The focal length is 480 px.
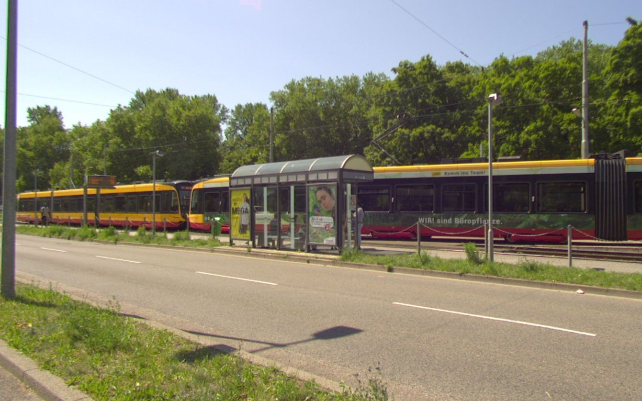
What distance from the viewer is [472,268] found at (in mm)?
10774

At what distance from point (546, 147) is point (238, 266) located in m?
31.4

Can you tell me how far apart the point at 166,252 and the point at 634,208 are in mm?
17423

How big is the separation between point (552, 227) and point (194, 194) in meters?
21.6

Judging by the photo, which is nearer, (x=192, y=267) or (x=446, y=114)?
(x=192, y=267)

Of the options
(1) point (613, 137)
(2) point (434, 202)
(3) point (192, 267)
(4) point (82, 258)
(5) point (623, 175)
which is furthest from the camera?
(1) point (613, 137)

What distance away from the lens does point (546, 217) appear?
18127 mm

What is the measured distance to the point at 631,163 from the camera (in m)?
17.0

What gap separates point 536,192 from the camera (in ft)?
60.1

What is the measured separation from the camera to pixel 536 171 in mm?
18385

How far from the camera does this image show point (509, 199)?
18838mm

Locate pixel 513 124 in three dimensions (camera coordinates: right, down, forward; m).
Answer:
(15.48, -5.90, 37.32)

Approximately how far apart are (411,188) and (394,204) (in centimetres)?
258

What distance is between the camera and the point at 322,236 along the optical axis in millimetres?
14539

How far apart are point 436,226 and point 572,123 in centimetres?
2313

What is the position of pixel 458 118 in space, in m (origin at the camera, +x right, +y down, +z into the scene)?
(12.41, -7.19, 42.24)

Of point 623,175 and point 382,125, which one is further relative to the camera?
point 382,125

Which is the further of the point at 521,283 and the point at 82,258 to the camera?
the point at 82,258

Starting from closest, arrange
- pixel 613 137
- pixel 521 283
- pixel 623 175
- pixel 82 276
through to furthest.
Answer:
pixel 521 283, pixel 82 276, pixel 623 175, pixel 613 137

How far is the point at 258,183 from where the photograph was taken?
16878 mm

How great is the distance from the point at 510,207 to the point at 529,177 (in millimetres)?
1370

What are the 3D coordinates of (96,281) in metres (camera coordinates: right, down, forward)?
(-4.81, 1.69, 10.66)

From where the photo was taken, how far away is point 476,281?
33.9 feet
